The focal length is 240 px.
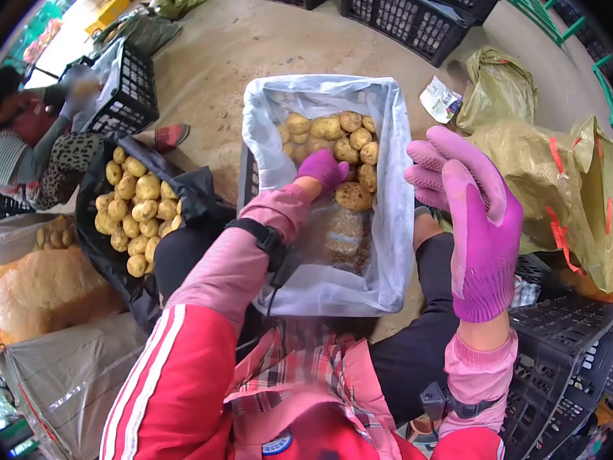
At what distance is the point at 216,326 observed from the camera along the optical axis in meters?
0.203

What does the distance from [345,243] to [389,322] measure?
0.944 ft

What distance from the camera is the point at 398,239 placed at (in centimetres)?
42.4

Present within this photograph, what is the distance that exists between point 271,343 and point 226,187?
1.711 ft

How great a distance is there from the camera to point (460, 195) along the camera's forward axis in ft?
0.410

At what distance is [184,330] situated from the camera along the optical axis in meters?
0.179

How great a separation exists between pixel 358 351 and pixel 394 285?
14.4cm

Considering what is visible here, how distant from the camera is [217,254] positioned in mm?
265

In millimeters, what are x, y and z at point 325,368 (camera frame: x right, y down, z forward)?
(36, 257, 383)

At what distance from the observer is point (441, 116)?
661 mm

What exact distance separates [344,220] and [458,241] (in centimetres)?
55.2

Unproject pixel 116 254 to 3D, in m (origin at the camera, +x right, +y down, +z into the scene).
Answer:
(-0.563, 0.061, 0.527)

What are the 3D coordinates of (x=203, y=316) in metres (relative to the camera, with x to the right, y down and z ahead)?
(-0.099, 0.082, 0.200)

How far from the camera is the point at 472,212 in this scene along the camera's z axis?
122mm

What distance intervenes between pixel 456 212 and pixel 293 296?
37.3 centimetres

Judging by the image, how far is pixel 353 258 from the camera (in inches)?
26.53

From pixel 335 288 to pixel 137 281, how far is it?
52.7cm

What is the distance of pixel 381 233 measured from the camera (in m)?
0.538
